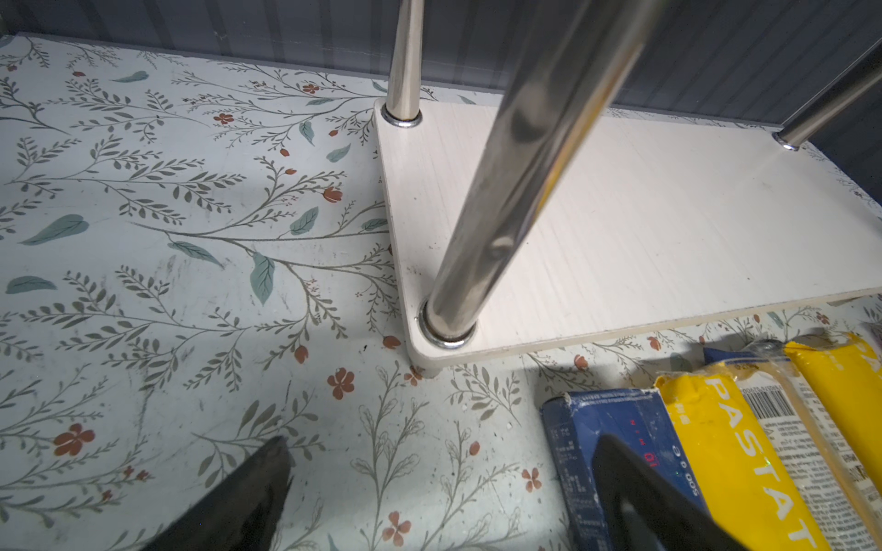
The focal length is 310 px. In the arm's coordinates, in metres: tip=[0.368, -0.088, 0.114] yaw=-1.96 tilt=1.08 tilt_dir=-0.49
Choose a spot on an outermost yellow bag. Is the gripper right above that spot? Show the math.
Outermost yellow bag: pixel (758, 508)
Spot straight below the gripper: (406, 477)
Offset right in the picture ≈ 0.204 m
Offset up in the picture ≈ -0.015 m
Picture right, in the arm's axes = (cos(yaw), sin(yaw)) = (cos(-1.96), sin(-1.96)) = (-0.379, -0.925)
Picture up, in the arm's axes = (-sin(yaw), cos(yaw)) = (0.925, -0.379)
Move = offset right × picture right + offset up × picture up = 0.204 × (-0.379, -0.925) + (-0.015) × (0.925, -0.379) = (-0.091, -0.183) m
Target = tip + move = (0.368, -0.088) + (-0.091, -0.183) = (0.277, -0.271) m
Distance to move = √((-0.091)² + (-0.183)²) = 0.204 m
Lined up (within 0.02 m)? 0.204 ≥ 0.02, so no
